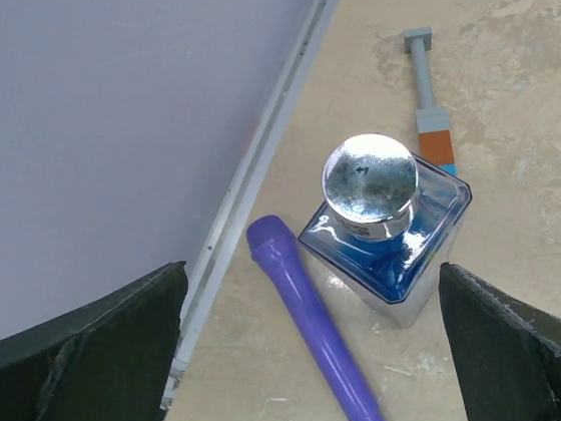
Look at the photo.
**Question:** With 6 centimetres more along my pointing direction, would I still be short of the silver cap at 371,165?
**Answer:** no

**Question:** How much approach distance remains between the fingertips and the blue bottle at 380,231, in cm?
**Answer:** 1 centimetre

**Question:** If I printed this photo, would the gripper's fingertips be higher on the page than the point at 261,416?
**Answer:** yes

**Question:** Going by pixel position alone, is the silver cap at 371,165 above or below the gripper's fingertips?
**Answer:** above

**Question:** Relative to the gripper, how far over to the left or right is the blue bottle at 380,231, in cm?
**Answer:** right 2 centimetres

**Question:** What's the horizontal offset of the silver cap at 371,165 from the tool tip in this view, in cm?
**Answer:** right 2 centimetres

